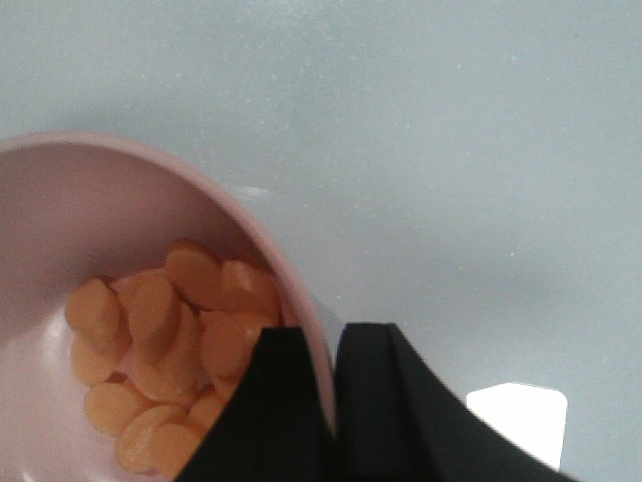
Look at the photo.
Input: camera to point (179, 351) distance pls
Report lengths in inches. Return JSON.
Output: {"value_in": 5.9}
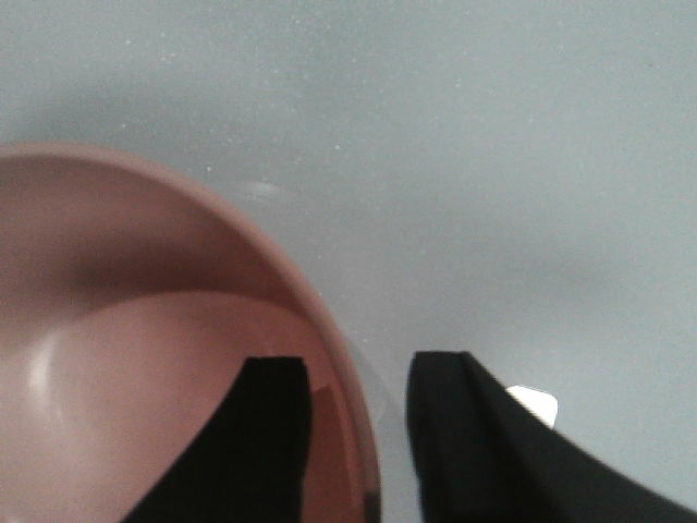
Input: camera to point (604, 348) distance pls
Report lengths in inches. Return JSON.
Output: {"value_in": 6.1}
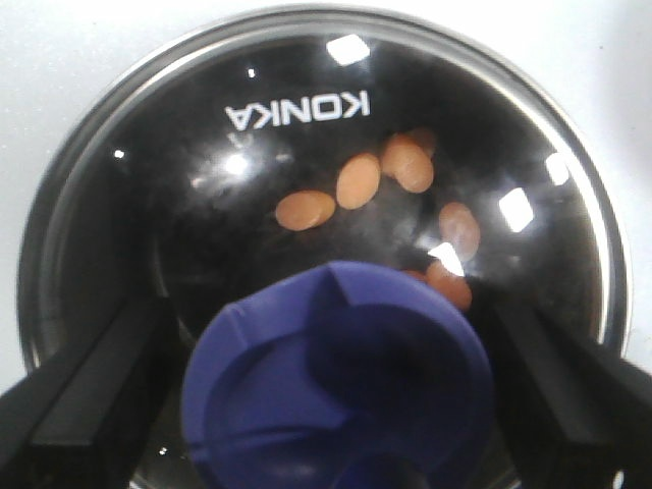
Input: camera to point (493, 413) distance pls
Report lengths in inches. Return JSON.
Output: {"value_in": 3.5}
